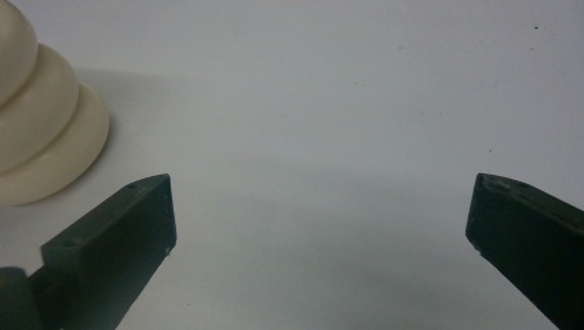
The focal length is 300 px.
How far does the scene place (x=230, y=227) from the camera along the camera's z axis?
172mm

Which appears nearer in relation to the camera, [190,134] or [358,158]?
[358,158]

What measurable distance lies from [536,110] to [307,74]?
0.152 m

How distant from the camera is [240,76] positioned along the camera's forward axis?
0.241 metres

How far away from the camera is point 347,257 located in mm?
155

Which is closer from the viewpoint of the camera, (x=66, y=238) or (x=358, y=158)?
(x=66, y=238)

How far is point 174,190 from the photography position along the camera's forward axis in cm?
19.1

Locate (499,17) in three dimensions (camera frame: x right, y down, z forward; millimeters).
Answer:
(166, -118, 238)

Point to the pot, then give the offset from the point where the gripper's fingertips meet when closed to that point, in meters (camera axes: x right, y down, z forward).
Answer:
(42,129), offset (-0.153, -0.027, 0.060)

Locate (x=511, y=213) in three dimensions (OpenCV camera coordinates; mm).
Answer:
(54, 12, 73)

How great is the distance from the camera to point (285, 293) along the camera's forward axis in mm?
150

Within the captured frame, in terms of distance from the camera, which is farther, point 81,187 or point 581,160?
point 81,187

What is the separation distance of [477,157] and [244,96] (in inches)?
6.34

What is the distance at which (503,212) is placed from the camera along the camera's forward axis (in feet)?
0.247

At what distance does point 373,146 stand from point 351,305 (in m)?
0.094

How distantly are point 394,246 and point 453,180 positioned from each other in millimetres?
53

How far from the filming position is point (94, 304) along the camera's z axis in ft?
0.200

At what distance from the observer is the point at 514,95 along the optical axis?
0.195 m
